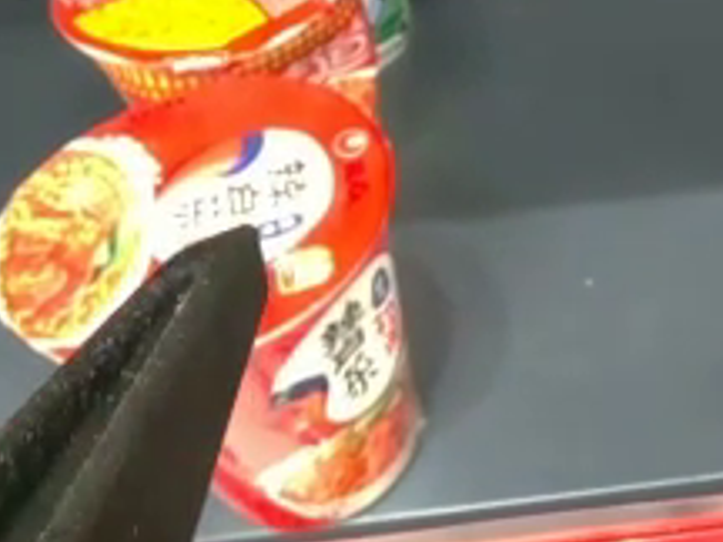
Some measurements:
d(pixel (x=540, y=115), the red instant-noodle cup at pixel (x=326, y=379)): 20.9cm.
pixel (x=607, y=138) camera depth: 42.5cm.
the red instant-noodle cup at pixel (x=326, y=379) range from camera: 27.1cm.
